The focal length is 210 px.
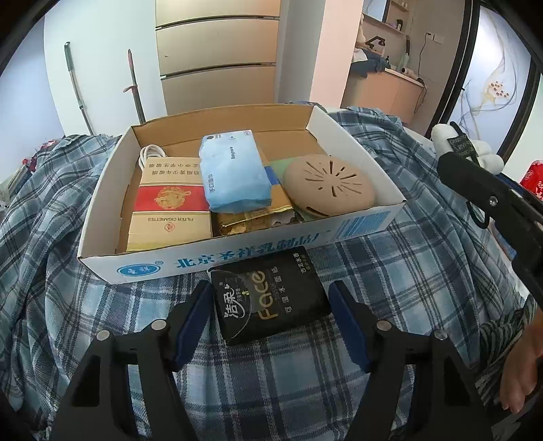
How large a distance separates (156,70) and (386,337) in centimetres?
153.5

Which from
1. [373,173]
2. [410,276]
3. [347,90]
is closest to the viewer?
[410,276]

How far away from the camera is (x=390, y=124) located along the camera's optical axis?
0.761ft

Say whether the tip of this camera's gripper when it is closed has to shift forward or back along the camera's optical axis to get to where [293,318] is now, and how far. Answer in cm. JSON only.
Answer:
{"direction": "back", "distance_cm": 2.4}

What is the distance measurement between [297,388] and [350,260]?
0.10 metres

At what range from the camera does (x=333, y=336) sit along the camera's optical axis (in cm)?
11.8

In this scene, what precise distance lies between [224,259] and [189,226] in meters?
0.03

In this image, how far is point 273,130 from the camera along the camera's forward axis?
25.5cm

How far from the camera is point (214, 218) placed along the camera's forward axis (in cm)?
14.7

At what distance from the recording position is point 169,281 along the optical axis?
0.13 metres

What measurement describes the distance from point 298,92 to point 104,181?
4.346ft

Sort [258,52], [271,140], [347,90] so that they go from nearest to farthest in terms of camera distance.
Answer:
[271,140] < [258,52] < [347,90]

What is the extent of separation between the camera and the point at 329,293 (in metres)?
0.11

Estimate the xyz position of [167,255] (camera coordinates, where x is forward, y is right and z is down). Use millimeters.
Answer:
(106, -58, 15)

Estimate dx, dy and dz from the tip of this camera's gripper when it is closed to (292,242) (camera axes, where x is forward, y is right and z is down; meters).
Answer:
(0.003, 0.013, -0.026)

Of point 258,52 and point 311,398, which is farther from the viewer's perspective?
point 258,52

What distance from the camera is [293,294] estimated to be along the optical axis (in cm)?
11.4

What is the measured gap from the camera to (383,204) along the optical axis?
166 mm

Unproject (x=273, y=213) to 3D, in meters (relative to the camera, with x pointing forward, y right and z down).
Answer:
(0.151, 0.001, -0.011)

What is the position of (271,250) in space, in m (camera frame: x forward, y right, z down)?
(0.134, 0.000, 0.014)

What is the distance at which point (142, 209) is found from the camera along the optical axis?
120 millimetres

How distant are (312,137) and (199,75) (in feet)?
2.57

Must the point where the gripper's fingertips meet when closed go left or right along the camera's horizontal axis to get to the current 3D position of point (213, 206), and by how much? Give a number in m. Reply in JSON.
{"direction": "left", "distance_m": 0.036}

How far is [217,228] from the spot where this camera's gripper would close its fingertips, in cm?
5.4

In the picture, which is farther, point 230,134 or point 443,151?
point 230,134

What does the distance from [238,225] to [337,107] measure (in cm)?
132.5

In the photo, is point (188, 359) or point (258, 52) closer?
point (188, 359)
